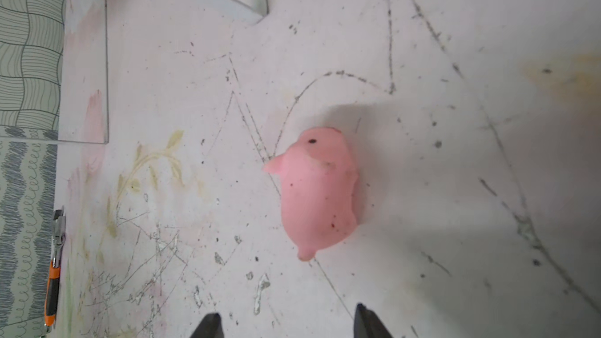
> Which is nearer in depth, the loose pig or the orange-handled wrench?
loose pig
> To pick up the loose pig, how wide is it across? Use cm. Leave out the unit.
3.4
